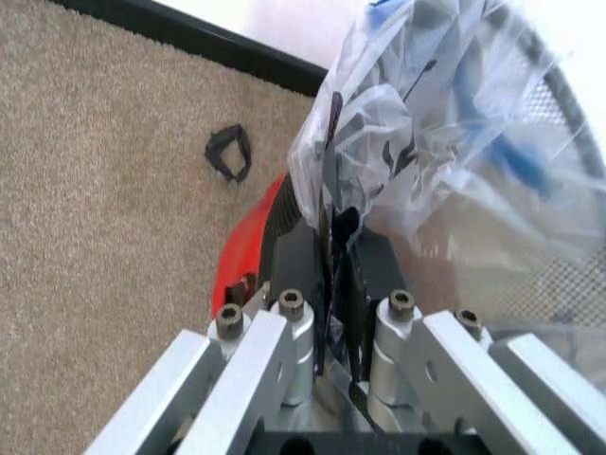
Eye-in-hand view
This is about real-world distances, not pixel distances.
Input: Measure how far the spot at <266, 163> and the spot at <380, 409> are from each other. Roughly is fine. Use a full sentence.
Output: The 3D distance between the spot at <266, 163> and the spot at <380, 409> comes to 0.38 m.
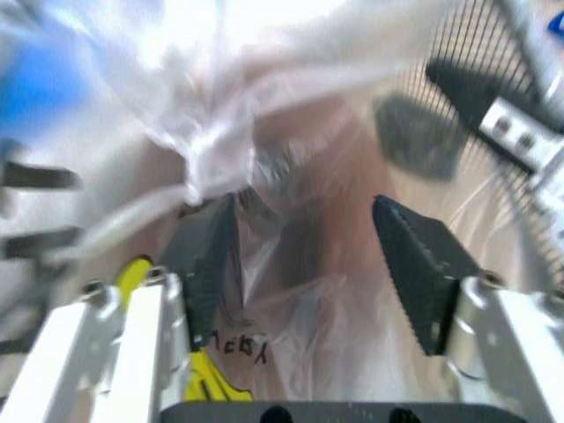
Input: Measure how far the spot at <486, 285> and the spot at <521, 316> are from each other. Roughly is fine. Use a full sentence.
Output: The 3D distance between the spot at <486, 285> and the spot at <521, 316> comes to 0.01 m.
